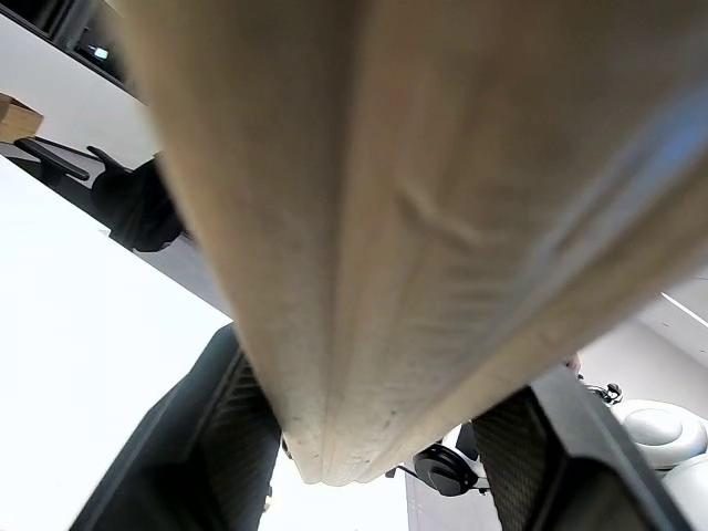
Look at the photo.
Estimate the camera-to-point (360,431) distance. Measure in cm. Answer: 7.6 cm
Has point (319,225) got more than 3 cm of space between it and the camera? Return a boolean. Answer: True
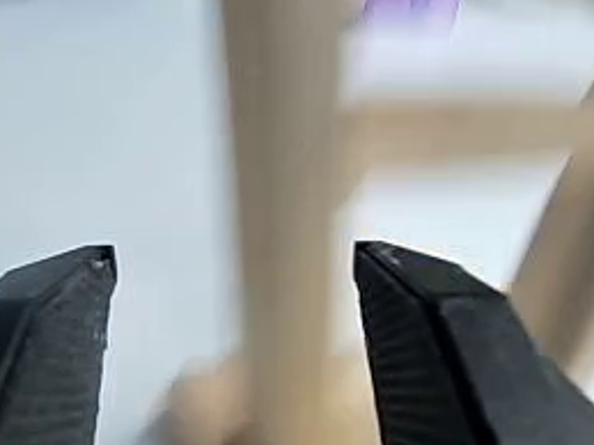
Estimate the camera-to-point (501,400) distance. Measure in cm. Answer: 6.4 cm
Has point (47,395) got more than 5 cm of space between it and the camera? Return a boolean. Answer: True
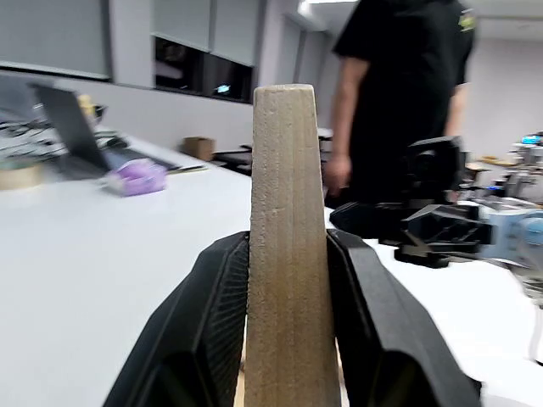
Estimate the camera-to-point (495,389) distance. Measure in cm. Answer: 29.3 cm
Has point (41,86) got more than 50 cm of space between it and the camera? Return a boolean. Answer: True
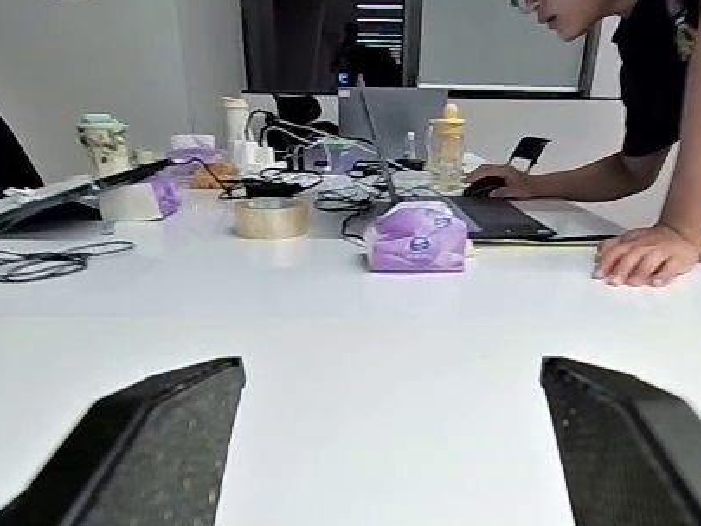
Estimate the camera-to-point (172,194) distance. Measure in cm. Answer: 97.4 cm
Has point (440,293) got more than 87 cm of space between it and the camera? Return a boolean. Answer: False
